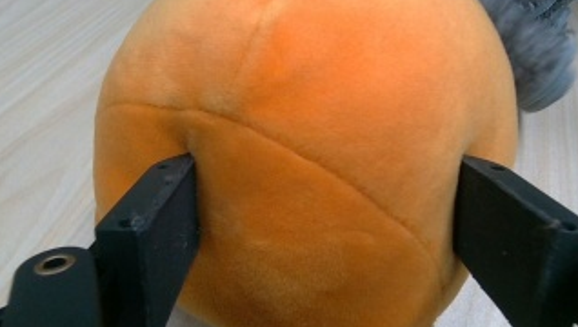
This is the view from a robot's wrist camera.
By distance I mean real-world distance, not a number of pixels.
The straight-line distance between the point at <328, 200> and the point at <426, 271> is 2.6 cm.
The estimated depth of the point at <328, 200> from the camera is 7.8 cm.
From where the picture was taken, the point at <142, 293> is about 6.5 cm away.
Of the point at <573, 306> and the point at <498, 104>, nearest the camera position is the point at <573, 306>.
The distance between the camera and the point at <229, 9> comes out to 8.3 cm.
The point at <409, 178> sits 7.9 cm from the camera.
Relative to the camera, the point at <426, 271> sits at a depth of 8.2 cm.
